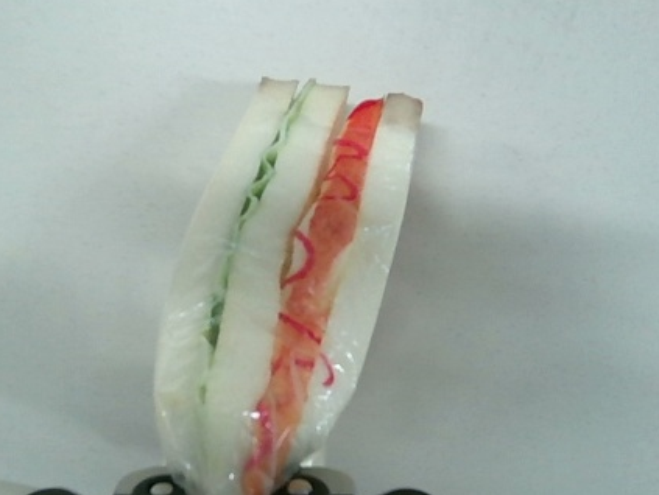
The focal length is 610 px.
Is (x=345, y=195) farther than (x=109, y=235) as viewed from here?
No

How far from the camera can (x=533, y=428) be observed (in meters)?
0.24

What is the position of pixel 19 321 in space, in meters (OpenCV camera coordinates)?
(-0.121, 0.029, 0.228)

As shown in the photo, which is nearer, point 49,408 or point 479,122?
point 479,122

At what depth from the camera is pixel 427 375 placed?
23.3 cm

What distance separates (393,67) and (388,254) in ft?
0.28

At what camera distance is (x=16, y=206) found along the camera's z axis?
0.708 ft

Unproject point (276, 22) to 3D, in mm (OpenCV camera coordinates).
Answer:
(-18, -75, 199)

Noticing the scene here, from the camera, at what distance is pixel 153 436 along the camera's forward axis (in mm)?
242

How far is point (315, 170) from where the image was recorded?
5.97 inches

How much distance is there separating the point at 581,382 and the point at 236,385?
161 mm

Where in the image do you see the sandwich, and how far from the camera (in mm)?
(290, 304), 134 mm

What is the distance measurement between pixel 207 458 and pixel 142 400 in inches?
5.19

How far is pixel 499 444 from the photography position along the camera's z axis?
241 mm

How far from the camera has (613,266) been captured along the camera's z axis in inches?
8.73

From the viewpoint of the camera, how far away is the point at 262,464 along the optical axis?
117 millimetres

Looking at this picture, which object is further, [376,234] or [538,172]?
[538,172]

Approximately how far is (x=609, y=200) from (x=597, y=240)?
0.58 inches
